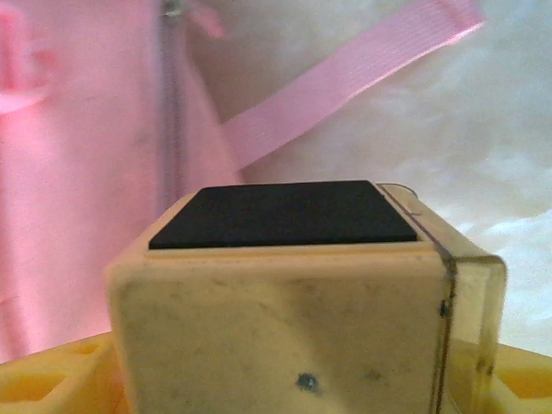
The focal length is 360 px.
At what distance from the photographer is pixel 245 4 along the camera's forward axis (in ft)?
0.661

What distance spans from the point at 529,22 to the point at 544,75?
0.080 ft

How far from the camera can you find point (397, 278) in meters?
0.049

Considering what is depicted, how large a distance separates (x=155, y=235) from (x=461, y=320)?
49 mm

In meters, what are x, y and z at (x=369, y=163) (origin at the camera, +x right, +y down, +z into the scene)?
(0.049, -0.023, 0.191)

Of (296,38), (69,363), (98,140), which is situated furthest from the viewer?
(296,38)

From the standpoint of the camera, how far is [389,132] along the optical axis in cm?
18.6

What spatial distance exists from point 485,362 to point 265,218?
0.132ft

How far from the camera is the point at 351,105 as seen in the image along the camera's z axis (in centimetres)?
19.0

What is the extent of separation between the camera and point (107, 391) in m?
0.069

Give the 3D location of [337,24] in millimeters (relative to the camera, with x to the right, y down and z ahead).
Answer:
(32, -94, 188)

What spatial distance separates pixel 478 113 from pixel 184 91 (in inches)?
5.37

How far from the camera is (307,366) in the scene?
52mm

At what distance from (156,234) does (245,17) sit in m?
0.180

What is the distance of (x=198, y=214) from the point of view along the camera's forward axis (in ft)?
0.227

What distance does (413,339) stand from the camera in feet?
0.165

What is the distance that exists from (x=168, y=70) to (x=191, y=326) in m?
0.126

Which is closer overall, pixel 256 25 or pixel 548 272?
pixel 548 272

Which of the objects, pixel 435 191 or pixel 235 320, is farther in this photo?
pixel 435 191

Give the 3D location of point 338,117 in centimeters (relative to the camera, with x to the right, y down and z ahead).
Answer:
(3.3, -4.7, 19.3)

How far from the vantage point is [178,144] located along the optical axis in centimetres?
15.2

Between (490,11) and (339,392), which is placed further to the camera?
(490,11)

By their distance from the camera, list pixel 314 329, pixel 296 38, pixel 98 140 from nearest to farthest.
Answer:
pixel 314 329 < pixel 98 140 < pixel 296 38
